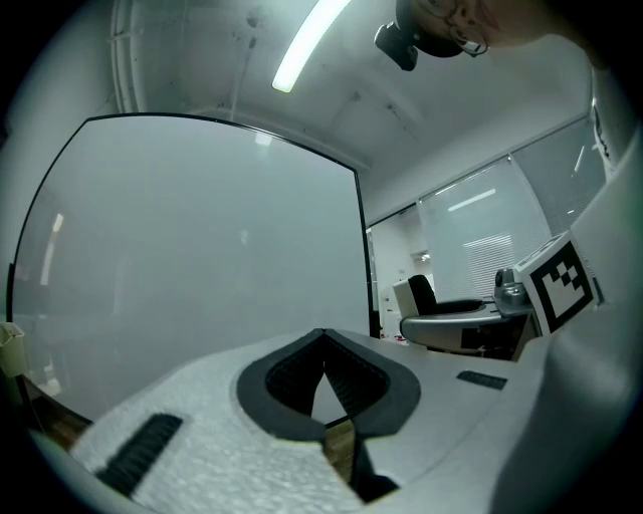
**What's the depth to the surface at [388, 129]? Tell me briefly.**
Roughly 1.81 metres from the viewpoint.

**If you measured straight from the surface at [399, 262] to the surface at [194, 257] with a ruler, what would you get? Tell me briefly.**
They're about 2.24 metres apart.

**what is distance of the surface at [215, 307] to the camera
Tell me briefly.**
About 0.25 metres.

